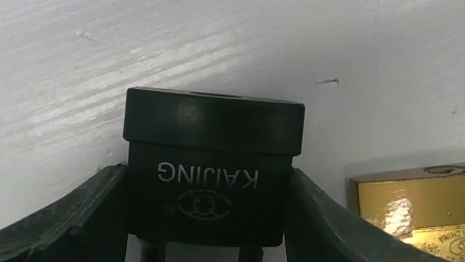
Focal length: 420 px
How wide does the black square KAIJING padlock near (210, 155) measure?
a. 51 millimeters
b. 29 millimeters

a. 51 millimeters

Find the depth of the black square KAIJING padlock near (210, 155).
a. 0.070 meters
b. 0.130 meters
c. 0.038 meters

b. 0.130 meters

